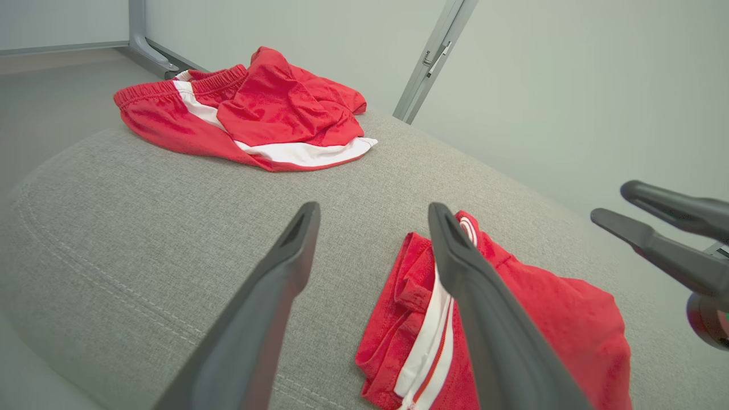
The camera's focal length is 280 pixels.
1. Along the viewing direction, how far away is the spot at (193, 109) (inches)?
Approximately 11.6in.
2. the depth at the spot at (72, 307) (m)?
Roughly 0.181m from the viewpoint.
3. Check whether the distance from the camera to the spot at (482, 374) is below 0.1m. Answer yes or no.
Yes
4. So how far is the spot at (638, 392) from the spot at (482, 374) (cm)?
Around 31.7cm.
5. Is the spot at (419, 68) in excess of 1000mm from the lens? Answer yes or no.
No
